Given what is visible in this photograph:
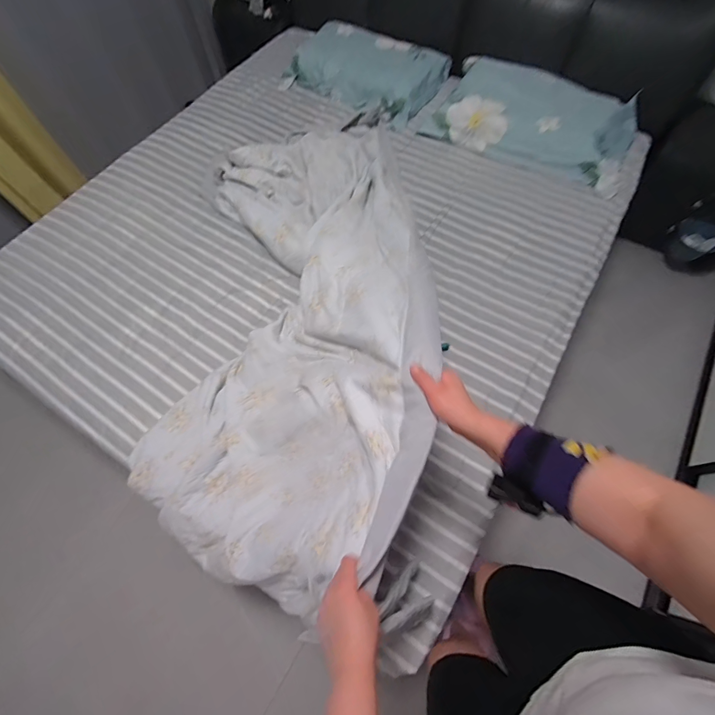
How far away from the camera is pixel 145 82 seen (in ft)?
6.393

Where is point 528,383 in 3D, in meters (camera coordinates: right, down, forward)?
(0.473, 0.073, 0.993)

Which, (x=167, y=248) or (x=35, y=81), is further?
(x=35, y=81)

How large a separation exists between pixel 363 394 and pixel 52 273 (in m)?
1.210

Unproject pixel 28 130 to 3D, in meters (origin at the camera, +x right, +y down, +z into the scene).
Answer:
(-1.477, -1.017, 1.615)

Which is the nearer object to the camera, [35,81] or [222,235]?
[222,235]

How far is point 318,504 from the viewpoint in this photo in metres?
0.681

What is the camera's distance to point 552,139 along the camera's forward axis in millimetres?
1339

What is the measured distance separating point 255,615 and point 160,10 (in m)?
2.834

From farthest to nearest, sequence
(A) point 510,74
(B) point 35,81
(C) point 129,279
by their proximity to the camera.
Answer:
(B) point 35,81
(A) point 510,74
(C) point 129,279

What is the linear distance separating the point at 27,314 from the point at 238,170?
32.12 inches

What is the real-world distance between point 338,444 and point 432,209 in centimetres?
98.8

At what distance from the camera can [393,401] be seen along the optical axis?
57.9 cm

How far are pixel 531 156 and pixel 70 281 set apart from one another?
1.680 meters

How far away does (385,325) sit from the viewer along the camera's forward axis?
0.719m

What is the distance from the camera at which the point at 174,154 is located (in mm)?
1445

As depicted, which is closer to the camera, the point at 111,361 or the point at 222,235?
the point at 111,361

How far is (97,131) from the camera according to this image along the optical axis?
185.5 centimetres

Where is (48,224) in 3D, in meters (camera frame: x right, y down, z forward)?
(-1.083, -0.465, 1.261)

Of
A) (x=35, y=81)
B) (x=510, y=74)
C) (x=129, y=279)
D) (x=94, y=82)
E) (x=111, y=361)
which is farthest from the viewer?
(x=94, y=82)

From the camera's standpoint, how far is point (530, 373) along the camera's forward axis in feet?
3.296

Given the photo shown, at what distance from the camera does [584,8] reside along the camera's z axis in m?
1.485

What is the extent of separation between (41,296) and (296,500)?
108.8 cm
